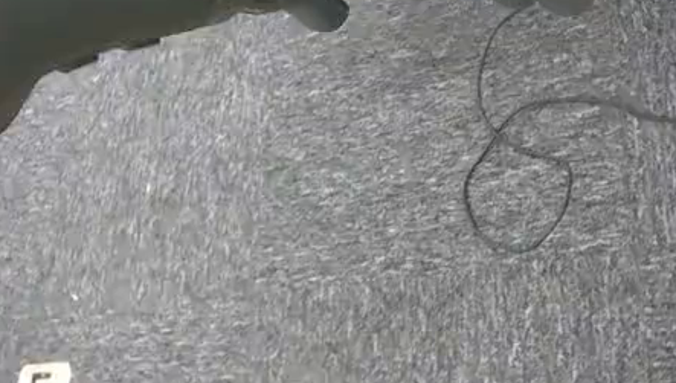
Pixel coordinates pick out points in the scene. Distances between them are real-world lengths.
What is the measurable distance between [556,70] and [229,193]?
19.06 inches

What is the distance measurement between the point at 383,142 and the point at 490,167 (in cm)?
15.5

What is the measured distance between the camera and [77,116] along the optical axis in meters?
1.266

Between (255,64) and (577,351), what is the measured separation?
63.5 centimetres

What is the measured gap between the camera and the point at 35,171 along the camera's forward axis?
1.293m

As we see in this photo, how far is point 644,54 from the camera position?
632mm

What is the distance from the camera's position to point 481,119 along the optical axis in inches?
28.69

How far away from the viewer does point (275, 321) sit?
825 mm

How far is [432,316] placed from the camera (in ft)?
2.270

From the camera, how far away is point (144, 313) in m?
0.982

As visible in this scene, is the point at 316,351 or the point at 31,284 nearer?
the point at 316,351

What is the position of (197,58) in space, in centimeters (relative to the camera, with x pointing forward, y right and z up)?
(109.2, -22.0, 21.3)

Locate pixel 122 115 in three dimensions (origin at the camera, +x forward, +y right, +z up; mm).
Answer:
(1172, -359, 130)

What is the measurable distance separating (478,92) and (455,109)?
0.109ft

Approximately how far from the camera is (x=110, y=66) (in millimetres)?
1250

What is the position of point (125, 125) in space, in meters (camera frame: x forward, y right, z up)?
(1.159, -0.350, 0.110)

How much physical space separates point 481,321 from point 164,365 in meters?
0.475

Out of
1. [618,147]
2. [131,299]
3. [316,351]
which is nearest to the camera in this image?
[618,147]

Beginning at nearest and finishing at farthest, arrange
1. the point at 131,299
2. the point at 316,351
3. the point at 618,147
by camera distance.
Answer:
the point at 618,147
the point at 316,351
the point at 131,299

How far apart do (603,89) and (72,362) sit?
0.863 m

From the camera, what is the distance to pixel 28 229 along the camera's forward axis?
124.7cm

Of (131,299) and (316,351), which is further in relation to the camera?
(131,299)

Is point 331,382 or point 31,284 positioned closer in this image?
point 331,382
